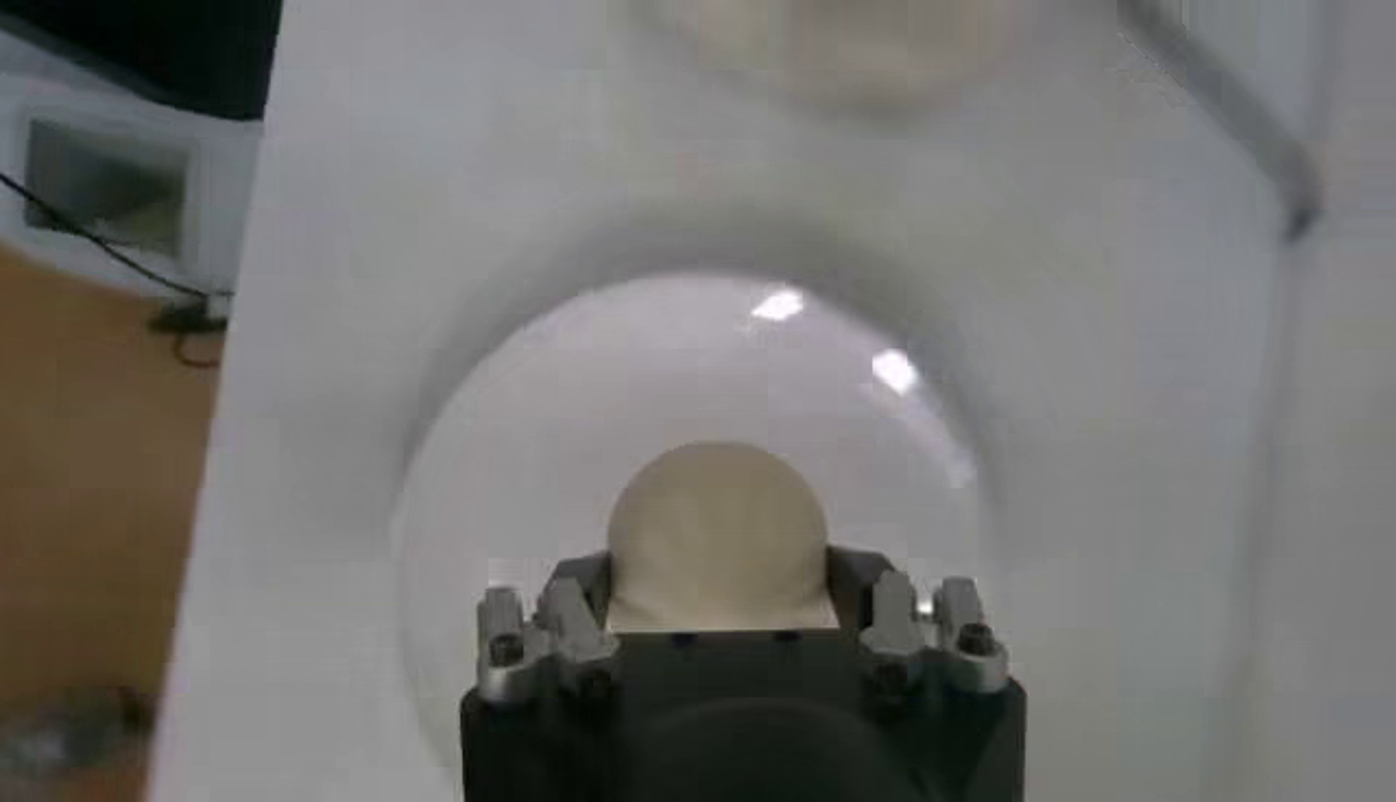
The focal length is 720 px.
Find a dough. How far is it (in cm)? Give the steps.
Pixel: (720, 539)
Opposite edges: (609, 539), (825, 533)
Apparent size = √((825 - 609)² + (539 - 533)²) = 216 px
True size ≈ 7.1 cm
Distance from the camera = focal length × true size / apparent size = 720 × 7.1 / 216 = 23.7 cm
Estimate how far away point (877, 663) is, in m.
0.156
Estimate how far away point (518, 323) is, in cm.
38.4
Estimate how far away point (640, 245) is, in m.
0.392
